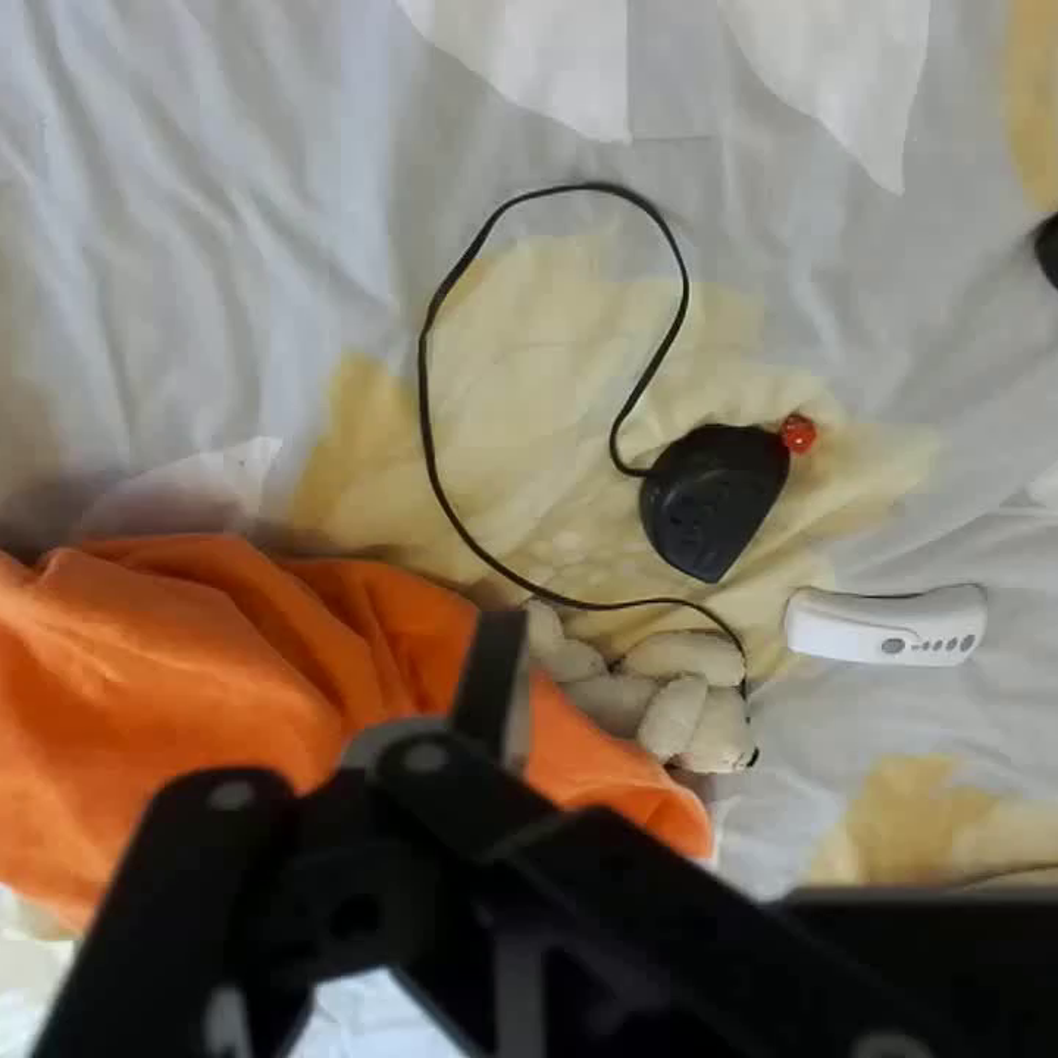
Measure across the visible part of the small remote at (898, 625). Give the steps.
True size ≈ 13.4 cm
Opposite edges: (783, 625), (986, 625)
Apparent size = 986 - 783 = 203 px
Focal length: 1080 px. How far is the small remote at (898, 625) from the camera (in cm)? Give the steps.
Depth = focal length · true size / apparent size = 1080 · 13.4 / 203 = 71.3 cm
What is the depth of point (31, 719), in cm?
60.3
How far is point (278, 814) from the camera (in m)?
0.10
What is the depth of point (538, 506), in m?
0.64
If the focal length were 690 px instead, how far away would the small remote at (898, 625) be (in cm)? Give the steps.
Depth = focal length · true size / apparent size = 690 · 13.4 / 203 = 45.5 cm
